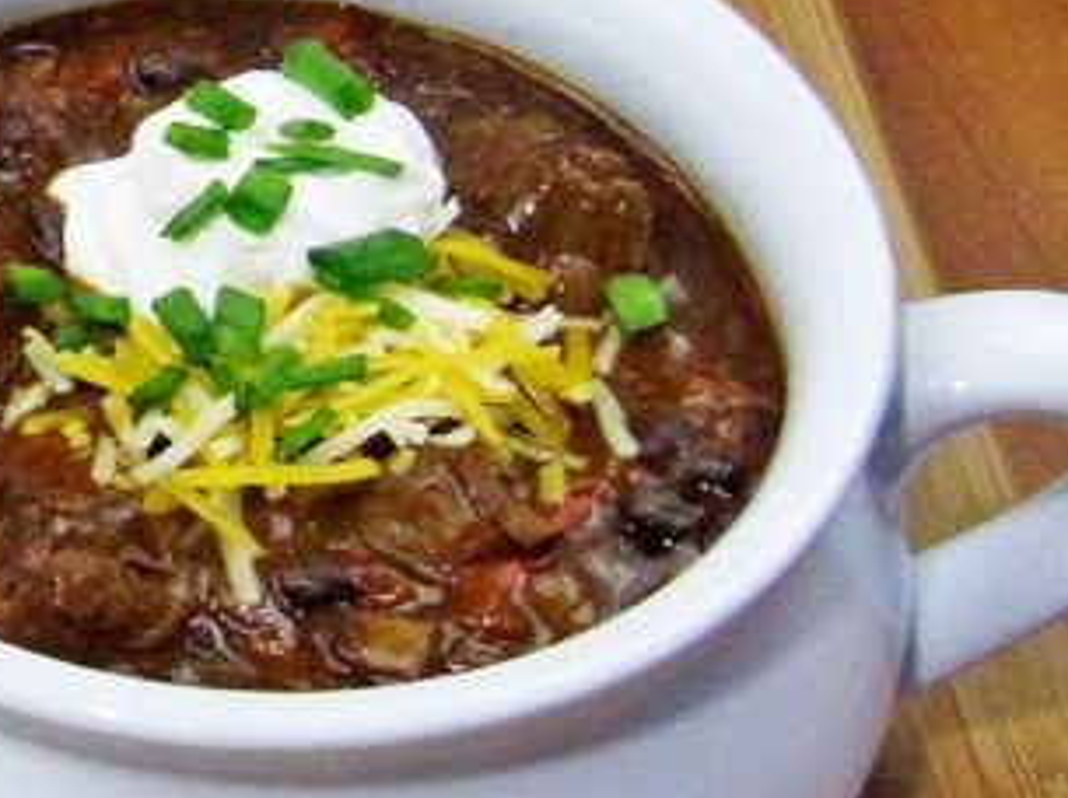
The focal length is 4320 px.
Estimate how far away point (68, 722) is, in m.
0.416
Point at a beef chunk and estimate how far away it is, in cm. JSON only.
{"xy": [43, 554], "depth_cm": 44.6}
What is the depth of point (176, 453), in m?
0.454
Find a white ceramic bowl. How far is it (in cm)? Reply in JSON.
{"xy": [183, 796], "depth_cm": 42.3}
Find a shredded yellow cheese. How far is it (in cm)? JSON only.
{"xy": [351, 414], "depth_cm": 45.7}
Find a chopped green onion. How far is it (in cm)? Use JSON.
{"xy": [337, 159], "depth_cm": 47.4}
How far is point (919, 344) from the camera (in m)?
0.458
